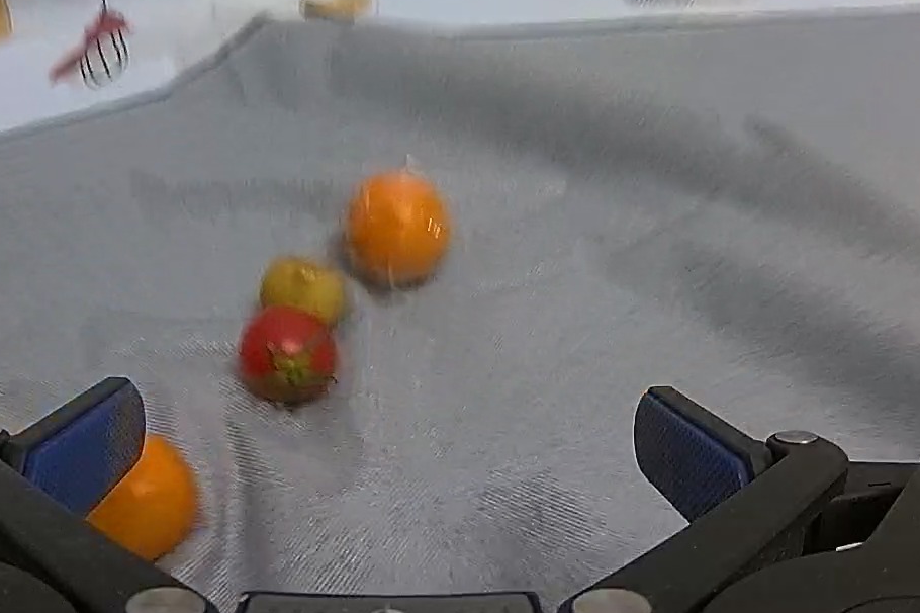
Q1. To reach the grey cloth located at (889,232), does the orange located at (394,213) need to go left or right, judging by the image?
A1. right

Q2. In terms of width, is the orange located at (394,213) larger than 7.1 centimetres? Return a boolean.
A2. false

